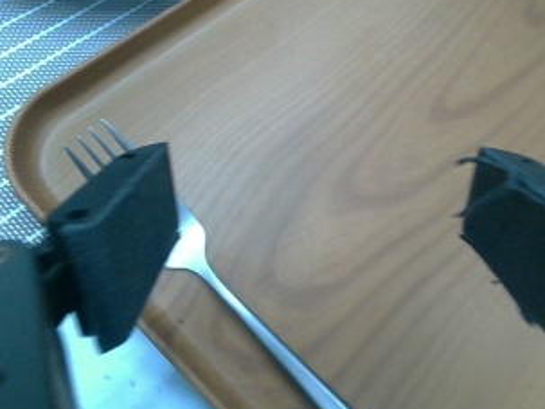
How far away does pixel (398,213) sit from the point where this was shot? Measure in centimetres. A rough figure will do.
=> 18
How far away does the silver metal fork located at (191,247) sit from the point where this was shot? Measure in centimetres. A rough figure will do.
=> 16
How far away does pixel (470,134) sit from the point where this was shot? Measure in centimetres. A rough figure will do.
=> 20
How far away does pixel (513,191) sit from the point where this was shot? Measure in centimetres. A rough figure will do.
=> 8
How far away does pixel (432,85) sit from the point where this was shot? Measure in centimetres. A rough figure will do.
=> 20
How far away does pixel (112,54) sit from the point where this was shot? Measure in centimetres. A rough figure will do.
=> 17
